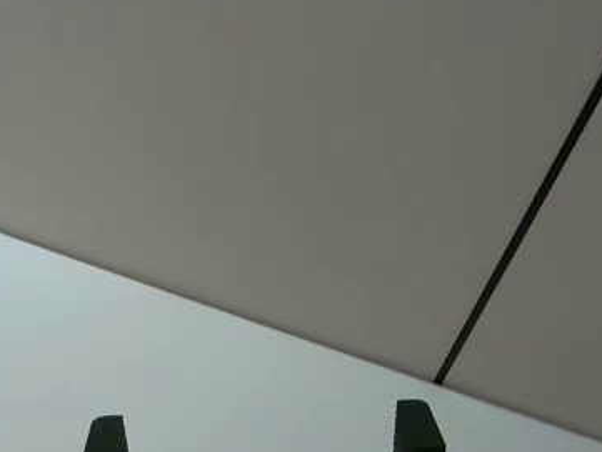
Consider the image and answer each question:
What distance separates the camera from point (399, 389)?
359mm

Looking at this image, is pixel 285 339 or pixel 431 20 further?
pixel 285 339

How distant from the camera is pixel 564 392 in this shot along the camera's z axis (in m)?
0.344

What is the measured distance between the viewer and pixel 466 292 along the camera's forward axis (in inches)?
12.63

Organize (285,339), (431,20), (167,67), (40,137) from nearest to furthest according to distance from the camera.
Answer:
(431,20) < (167,67) < (40,137) < (285,339)

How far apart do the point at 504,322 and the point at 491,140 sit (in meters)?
0.102

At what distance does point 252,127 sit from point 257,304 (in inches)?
4.40

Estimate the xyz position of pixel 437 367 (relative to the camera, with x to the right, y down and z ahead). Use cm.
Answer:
(7.2, 7.6, 35.7)

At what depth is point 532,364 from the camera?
338 mm

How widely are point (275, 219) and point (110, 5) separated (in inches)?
4.87

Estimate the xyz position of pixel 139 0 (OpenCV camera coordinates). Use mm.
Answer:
(-68, -94, 270)

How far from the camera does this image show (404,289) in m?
0.329

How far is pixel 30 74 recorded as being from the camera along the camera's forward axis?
0.308 meters

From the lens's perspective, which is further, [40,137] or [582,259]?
[40,137]

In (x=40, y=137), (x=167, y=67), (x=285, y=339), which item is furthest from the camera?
(x=285, y=339)

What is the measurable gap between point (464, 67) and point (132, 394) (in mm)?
218

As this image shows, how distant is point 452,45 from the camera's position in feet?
0.819

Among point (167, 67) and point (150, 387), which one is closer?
point (167, 67)

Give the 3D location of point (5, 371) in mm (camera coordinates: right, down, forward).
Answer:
(-149, 73, 318)

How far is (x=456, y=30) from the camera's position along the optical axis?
24.6 centimetres

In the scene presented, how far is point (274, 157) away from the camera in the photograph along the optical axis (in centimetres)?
30.1

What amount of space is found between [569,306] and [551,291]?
0.012m

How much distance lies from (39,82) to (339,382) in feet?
0.713
